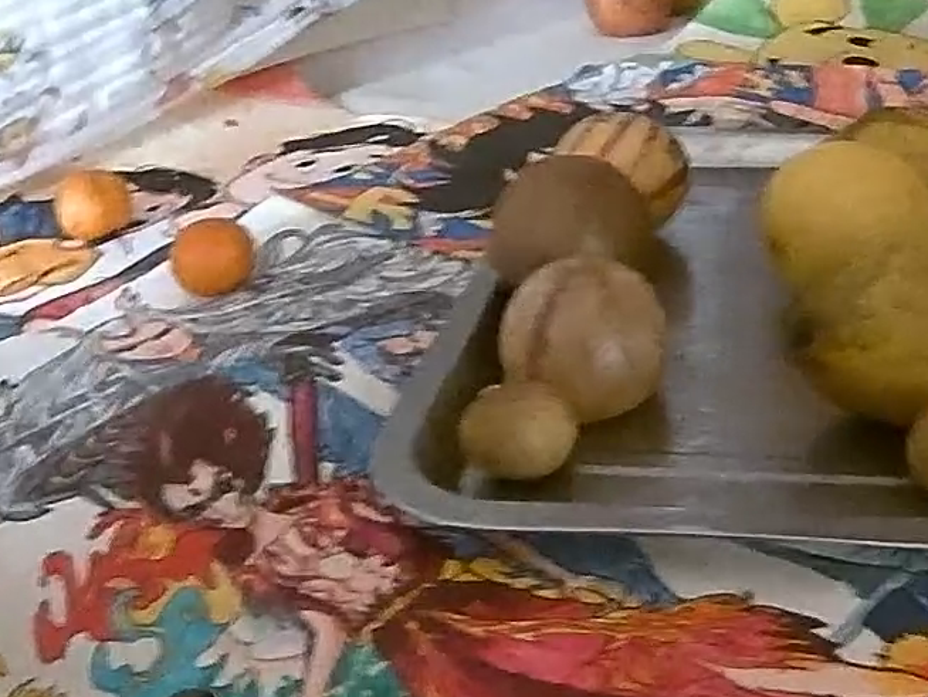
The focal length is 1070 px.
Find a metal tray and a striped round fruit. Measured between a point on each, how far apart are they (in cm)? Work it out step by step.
Metal tray: pixel (739, 449), depth ≈ 28.8 cm
Striped round fruit: pixel (629, 142), depth ≈ 38.5 cm
Difference in the image plane ≈ 11.6 cm
Depth difference = 38.5 - 28.8 = 9.7 cm
Straight-line distance = √(difference in the image plane² + depth difference²) = √(11.6² + 9.7²) = 15.1 cm
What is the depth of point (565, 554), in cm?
25.5
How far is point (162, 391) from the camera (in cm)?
31.6
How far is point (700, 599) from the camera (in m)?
0.24
